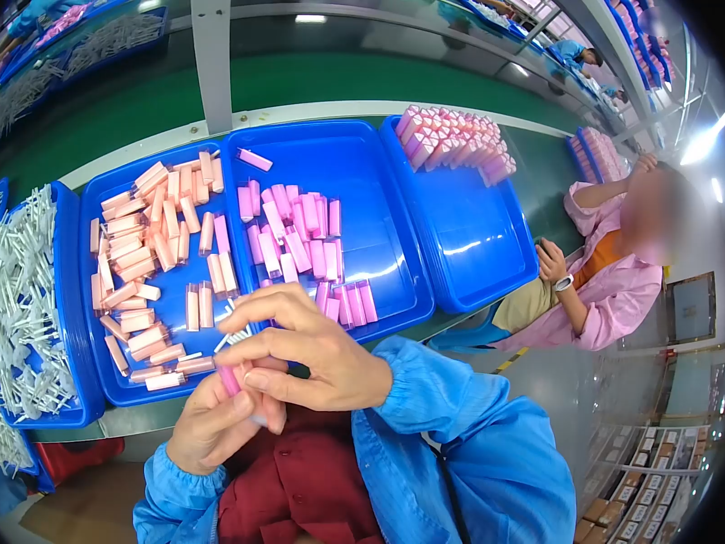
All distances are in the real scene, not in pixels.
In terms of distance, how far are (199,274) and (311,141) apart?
25.6 centimetres

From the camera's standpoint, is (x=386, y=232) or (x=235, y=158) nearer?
(x=235, y=158)

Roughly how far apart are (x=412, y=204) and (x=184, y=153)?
13.46 inches

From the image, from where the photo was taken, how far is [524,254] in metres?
0.480

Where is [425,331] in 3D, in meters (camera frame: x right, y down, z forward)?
(0.097, 0.090, 0.407)

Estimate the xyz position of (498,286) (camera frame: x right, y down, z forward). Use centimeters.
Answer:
(23.5, 2.5, 43.8)

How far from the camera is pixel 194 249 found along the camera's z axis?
1.024ft

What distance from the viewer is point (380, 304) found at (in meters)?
0.390

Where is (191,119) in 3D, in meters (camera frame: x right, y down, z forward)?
(-0.242, -0.223, 0.298)

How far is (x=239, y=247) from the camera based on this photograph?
1.015 ft

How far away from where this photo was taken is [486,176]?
47.5 centimetres

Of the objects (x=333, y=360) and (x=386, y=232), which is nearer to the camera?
(x=333, y=360)

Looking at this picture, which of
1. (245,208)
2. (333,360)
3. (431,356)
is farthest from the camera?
(245,208)

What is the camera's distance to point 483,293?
1.372 feet

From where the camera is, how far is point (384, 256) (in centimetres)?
41.0

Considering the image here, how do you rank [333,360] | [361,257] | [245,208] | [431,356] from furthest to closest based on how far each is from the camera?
[361,257]
[245,208]
[431,356]
[333,360]

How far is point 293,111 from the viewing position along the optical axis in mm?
404

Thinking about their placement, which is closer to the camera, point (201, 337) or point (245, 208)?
point (201, 337)

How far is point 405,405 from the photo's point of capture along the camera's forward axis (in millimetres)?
226

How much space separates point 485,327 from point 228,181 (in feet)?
3.122

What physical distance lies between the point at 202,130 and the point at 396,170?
12.42 inches

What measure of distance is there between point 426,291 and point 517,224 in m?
0.262

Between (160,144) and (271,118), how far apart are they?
0.612ft
